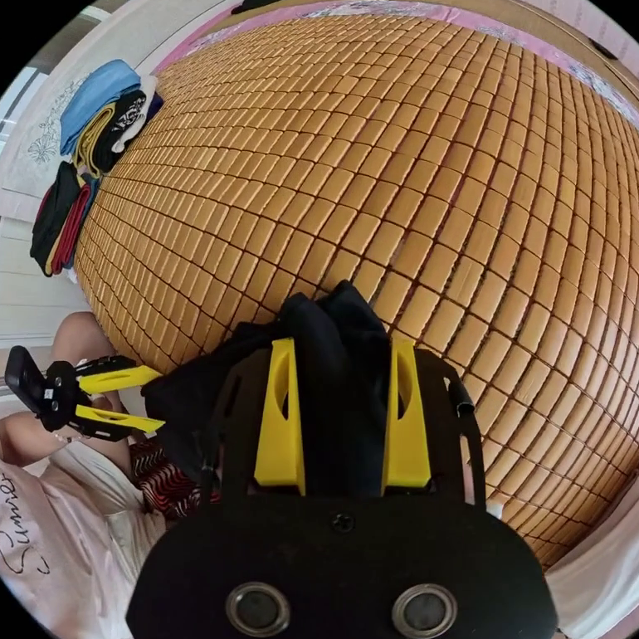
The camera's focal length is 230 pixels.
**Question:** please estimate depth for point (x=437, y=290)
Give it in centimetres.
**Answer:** About 15.7 centimetres.

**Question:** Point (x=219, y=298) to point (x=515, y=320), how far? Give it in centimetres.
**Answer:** About 26.1 centimetres.

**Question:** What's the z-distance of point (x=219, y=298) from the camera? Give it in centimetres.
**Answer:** About 22.2 centimetres.

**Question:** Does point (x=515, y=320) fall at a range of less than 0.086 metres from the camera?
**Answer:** No.

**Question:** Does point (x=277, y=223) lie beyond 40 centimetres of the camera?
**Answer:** No.

